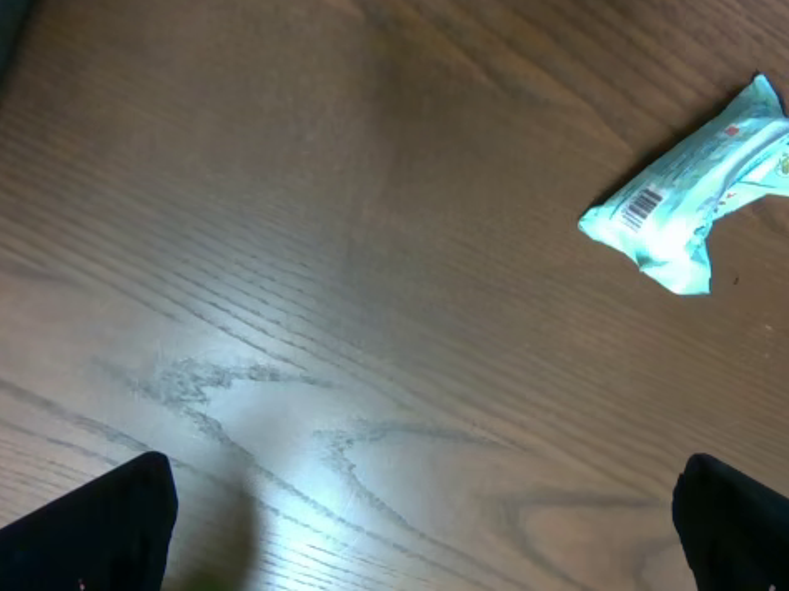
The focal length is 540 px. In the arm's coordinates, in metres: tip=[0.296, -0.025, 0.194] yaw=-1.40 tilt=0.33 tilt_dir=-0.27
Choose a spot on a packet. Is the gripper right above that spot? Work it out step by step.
Packet: at (749, 157)
Spot straight below the gripper: (366, 295)
Offset right in the image ≈ 0.183 m
Offset up in the image ≈ 0.076 m
Image right, in the arm's axes = (cos(yaw), sin(yaw)) = (cos(-1.40), sin(-1.40)) = (0.170, -0.985)
Image up, in the arm's axes = (-sin(yaw), cos(yaw)) = (0.985, 0.170)
Move = offset right × image right + offset up × image up = 0.183 × (0.170, -0.985) + 0.076 × (0.985, 0.170) = (0.106, -0.167) m
Target = tip + move = (0.296, -0.025) + (0.106, -0.167) = (0.402, -0.192) m
Distance to move = √(0.106² + (-0.167)²) = 0.198 m
Lined up (within 0.02 m)? 0.198 ≥ 0.02, so no
